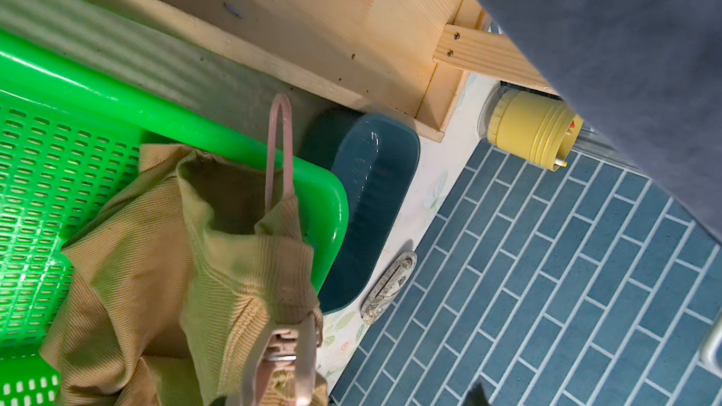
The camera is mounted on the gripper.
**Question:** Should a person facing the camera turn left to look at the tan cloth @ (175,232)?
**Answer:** no

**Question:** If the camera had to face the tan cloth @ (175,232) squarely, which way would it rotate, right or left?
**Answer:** left

